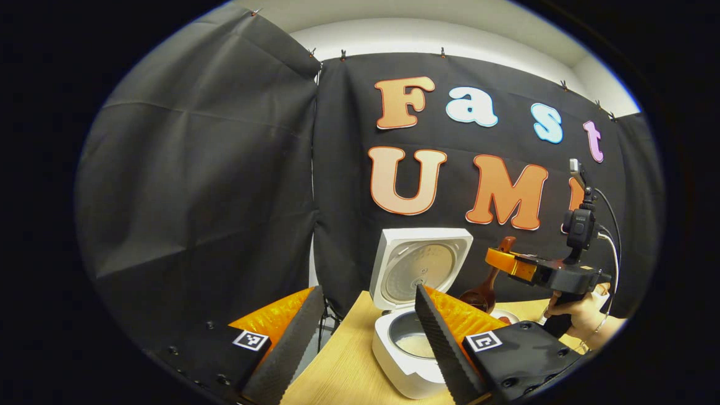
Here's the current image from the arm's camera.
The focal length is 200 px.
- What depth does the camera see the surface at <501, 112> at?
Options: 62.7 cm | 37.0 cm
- 62.7 cm
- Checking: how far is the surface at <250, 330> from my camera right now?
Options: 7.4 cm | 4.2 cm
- 7.4 cm
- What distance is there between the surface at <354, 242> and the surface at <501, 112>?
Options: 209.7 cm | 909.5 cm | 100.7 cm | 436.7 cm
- 100.7 cm
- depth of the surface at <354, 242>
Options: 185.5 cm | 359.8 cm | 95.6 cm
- 95.6 cm
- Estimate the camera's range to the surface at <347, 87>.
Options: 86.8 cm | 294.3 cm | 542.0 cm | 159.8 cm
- 86.8 cm
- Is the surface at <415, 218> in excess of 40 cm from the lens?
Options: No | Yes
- Yes
